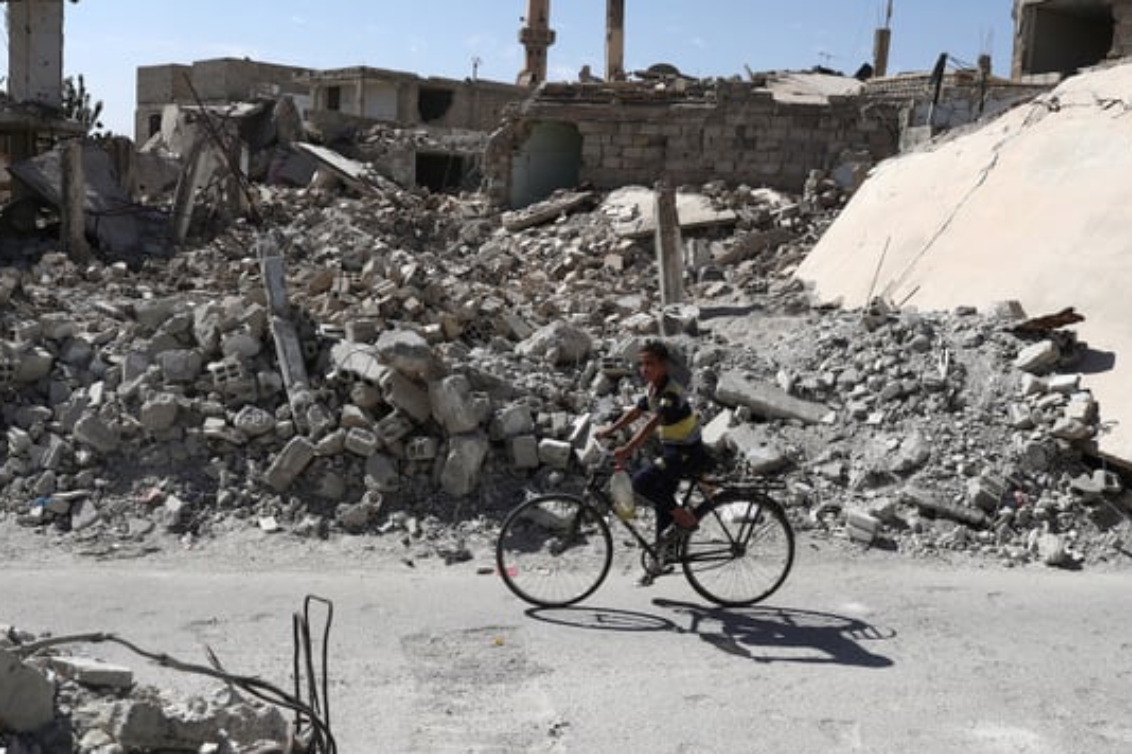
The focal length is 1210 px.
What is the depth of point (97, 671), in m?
3.723
